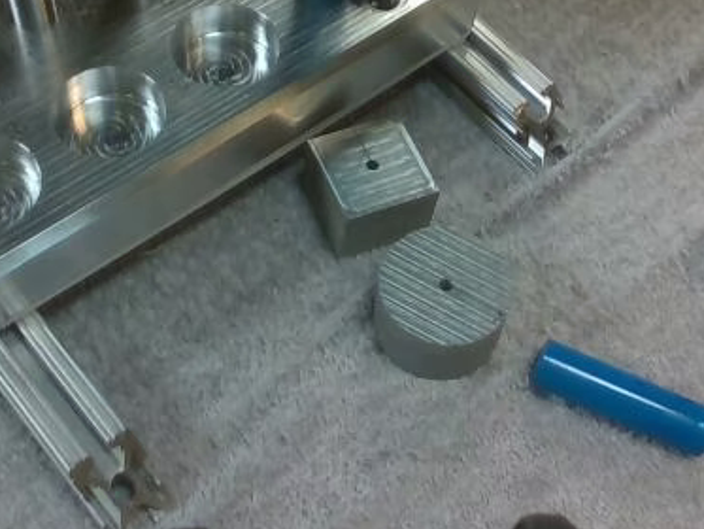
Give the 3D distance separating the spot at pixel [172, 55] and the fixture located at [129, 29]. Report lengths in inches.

around 0.8 in

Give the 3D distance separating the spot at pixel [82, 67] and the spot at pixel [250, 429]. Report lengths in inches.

around 5.5 in

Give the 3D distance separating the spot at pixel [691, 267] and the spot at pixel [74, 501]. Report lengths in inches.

around 9.5 in

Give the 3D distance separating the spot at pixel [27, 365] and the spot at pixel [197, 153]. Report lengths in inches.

around 3.5 in

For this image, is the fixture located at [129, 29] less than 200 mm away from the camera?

no

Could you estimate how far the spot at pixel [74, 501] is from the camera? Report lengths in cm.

around 37.5 cm

